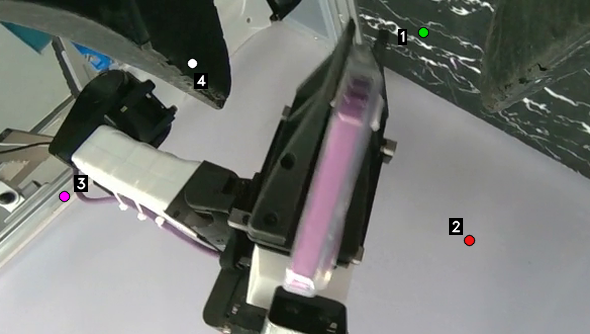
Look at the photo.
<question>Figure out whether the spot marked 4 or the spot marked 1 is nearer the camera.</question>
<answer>The spot marked 4.</answer>
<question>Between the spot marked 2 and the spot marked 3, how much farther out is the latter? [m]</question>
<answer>0.251 metres.</answer>
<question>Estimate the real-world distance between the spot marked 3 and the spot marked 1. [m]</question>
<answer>0.742 metres.</answer>
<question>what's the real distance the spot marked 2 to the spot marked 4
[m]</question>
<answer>0.636 metres.</answer>
